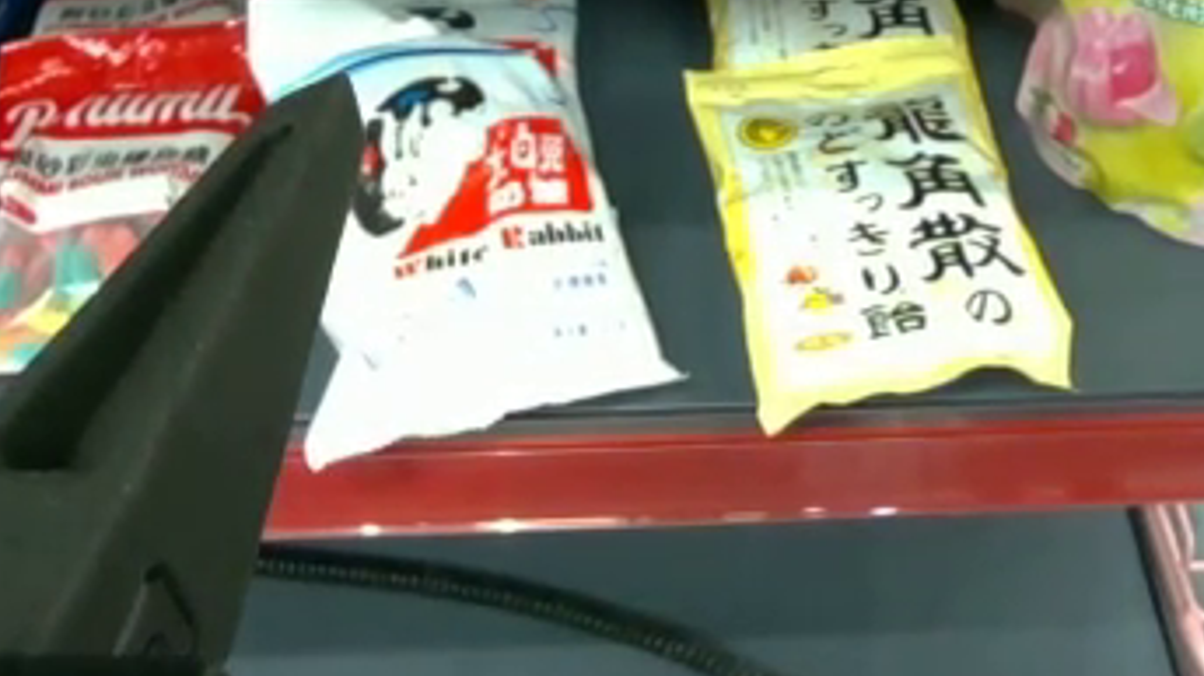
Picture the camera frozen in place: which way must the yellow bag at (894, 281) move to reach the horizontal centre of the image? left
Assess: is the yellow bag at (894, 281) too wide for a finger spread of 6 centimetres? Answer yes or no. yes
